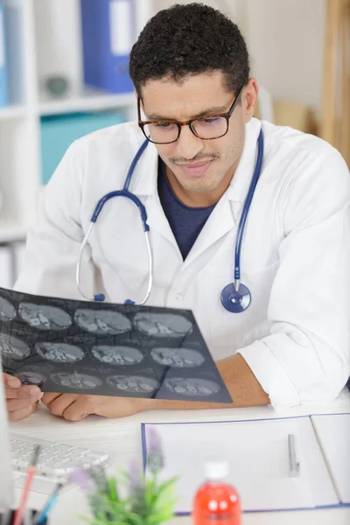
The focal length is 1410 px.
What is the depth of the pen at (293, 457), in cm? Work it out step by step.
Opposite edges: (291, 433), (294, 476)
True size parallel to the image plane ≈ 5.7 cm
Size in the image = √((294 - 291)² + (476 - 433)²) = 43 px
Depth = focal length × true size / size in the image = 1410 × 5.7 / 43 = 186.9 cm
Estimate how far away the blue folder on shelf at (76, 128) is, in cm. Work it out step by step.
Opposite edges: (41, 181), (124, 115)
True size parallel to the image plane ≈ 24.6 cm
Size in the image = √((124 - 41)² + (181 - 115)²) = 106 px
Depth = focal length × true size / size in the image = 1410 × 24.6 / 106 = 327.2 cm
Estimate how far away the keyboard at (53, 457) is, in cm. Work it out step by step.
Opposite edges: (9, 443), (107, 461)
True size parallel to the image plane ≈ 13.4 cm
Size in the image = √((107 - 9)² + (461 - 443)²) = 100 px
Depth = focal length × true size / size in the image = 1410 × 13.4 / 100 = 188.9 cm
